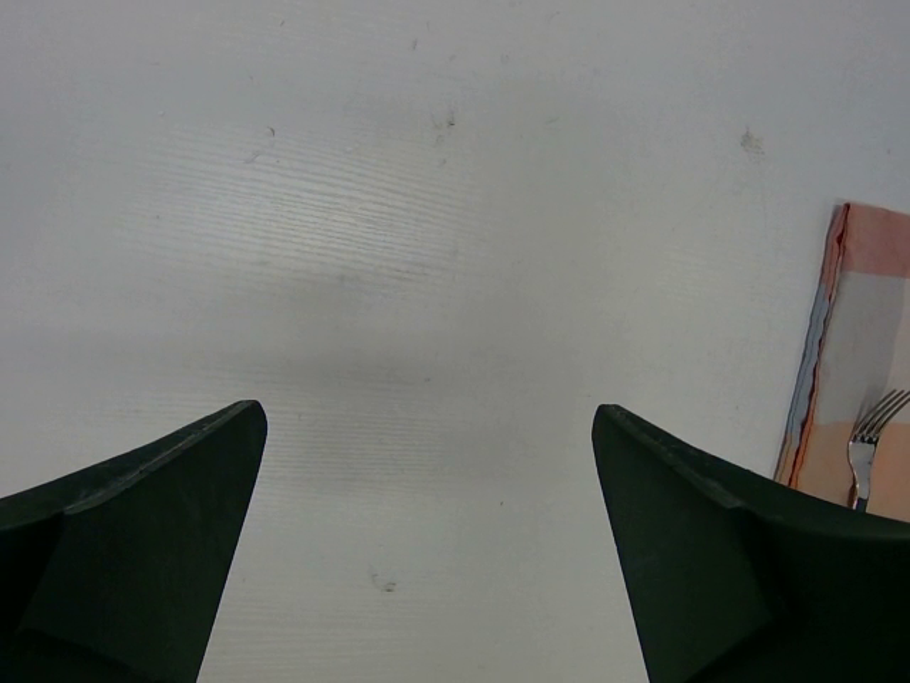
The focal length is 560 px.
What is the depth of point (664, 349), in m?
0.351
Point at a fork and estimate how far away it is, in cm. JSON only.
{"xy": [868, 430], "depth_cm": 39.0}
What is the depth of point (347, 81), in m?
0.291
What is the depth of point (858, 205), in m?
0.360
